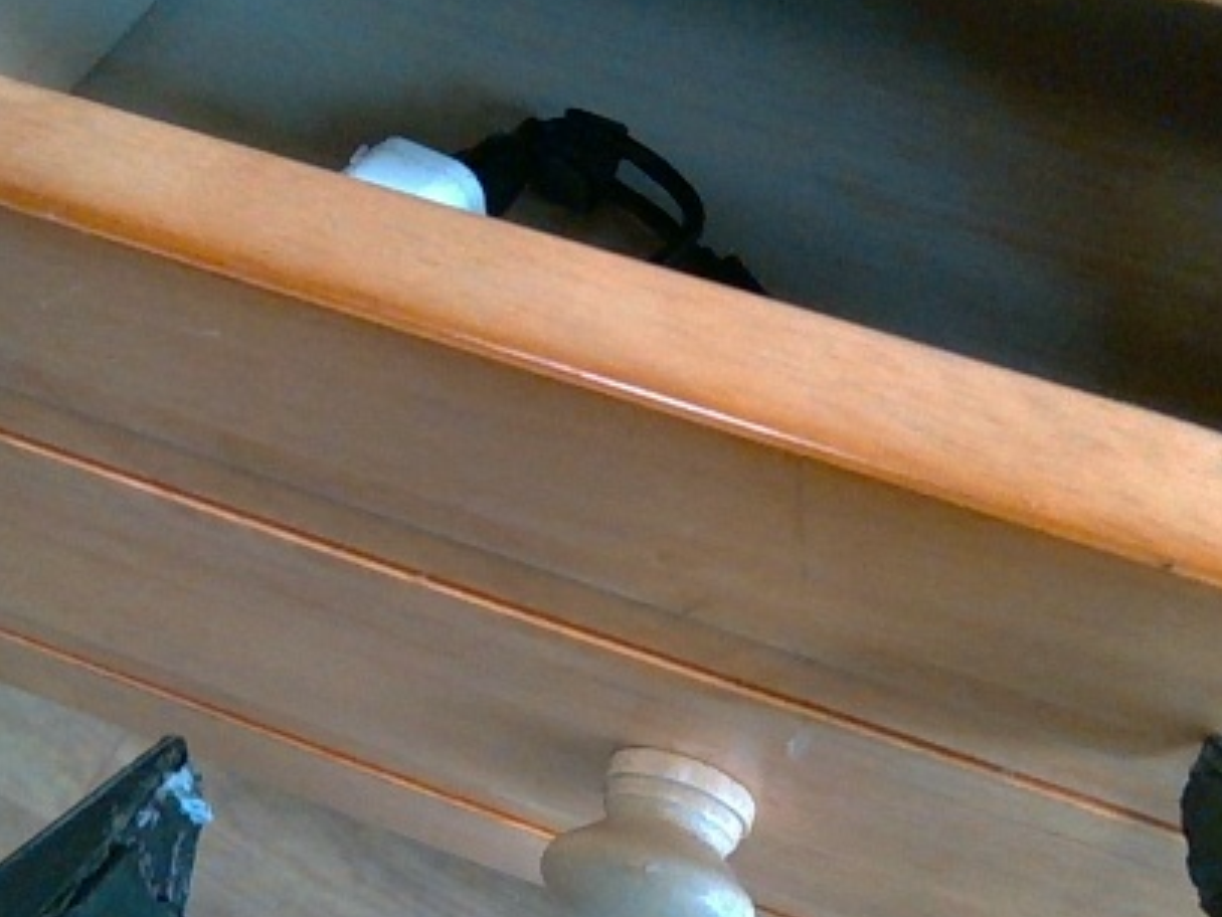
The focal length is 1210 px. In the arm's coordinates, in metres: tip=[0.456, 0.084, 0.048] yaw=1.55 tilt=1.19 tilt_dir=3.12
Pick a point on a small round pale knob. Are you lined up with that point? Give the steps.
Small round pale knob: at (644, 882)
Where the gripper would land if lowered vertically: (638, 891)
Error right in the picture: about 0.000 m
Error up in the picture: about 0.001 m
Picture right, in the arm's axes = (cos(yaw), sin(yaw)) = (cos(1.55), sin(1.55)) = (0.021, 1.000)
Picture up, in the arm's axes = (-sin(yaw), cos(yaw)) = (-1.000, 0.021)
Move = error right * picture right + error up * picture up = 0.000 * (0.021, 1.000) + 0.001 * (-1.000, 0.021) = (-0.001, 0.000) m
Goal = tip + move = (0.456, 0.084) + (-0.001, 0.000) = (0.455, 0.084) m
Length of the move = sqrt((-0.001)^2 + 0.000^2) = 0.001 m
Lined up (within 0.02 m)? 0.001 < 0.02, so yes
